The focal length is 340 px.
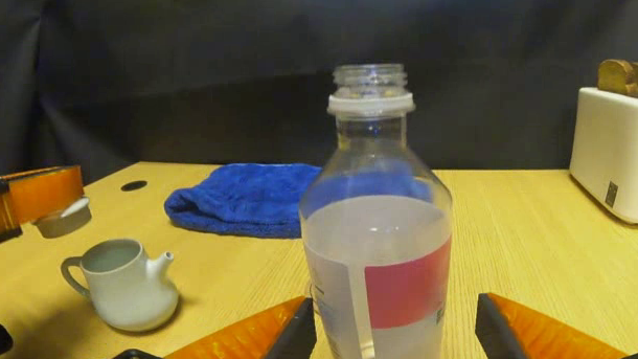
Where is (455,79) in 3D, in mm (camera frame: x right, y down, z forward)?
(196, -169, 439)

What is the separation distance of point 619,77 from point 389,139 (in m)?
0.378

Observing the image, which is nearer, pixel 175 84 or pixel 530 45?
pixel 530 45

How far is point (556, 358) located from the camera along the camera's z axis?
72 mm

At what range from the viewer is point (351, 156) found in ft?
0.371

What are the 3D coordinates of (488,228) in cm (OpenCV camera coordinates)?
(18.2, 6.4, 32.4)

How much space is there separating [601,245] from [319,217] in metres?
0.313

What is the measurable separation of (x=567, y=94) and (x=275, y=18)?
486 mm

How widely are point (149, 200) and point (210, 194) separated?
0.556ft

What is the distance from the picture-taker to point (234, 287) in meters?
0.285

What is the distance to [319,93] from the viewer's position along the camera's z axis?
50.8cm

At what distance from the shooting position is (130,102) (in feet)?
2.143

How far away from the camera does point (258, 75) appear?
0.526 metres

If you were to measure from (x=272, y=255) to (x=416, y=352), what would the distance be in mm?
226

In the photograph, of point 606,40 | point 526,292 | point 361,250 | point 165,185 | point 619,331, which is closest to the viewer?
point 361,250

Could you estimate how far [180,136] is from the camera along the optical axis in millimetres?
640

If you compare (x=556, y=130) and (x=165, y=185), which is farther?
(x=165, y=185)

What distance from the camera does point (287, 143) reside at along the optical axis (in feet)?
1.859

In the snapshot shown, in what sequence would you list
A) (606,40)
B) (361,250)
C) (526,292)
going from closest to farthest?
1. (361,250)
2. (526,292)
3. (606,40)

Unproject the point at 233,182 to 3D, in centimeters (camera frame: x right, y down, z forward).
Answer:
(-12.1, 0.6, 45.8)

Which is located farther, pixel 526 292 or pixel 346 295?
pixel 526 292

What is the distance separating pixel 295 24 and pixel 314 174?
0.265 metres

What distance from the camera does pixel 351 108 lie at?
10.7cm
